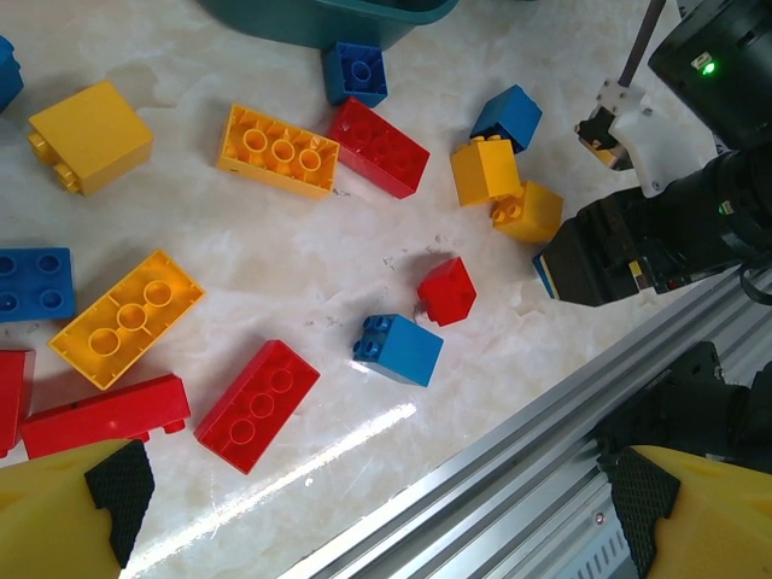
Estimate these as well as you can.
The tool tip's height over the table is 18.7 cm.
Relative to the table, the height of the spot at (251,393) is 2.1 cm.
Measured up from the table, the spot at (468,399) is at 0.0 cm.
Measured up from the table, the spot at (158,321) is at 2.0 cm.
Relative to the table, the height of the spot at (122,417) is 3.0 cm.
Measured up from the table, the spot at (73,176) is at 2.4 cm.
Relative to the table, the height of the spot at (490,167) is 3.1 cm.
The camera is 27.1 cm above the table.
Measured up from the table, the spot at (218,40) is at 0.0 cm.
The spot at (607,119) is 8.9 cm above the table.
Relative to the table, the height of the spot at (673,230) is 11.9 cm.
